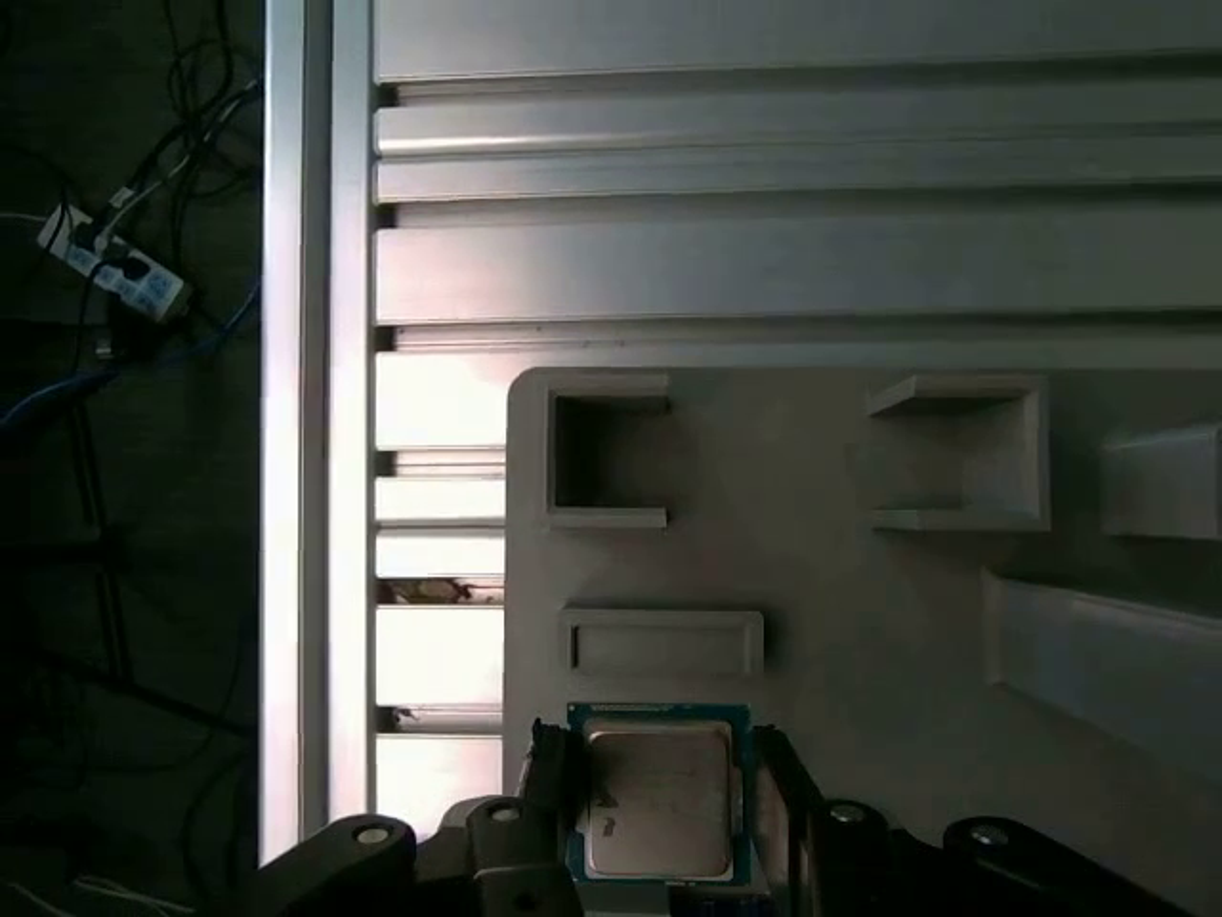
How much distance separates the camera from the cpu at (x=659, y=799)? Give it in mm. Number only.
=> 146
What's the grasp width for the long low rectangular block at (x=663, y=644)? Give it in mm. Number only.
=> 19
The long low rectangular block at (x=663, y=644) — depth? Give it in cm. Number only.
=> 21.5
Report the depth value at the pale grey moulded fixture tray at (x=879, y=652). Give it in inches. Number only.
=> 8.7
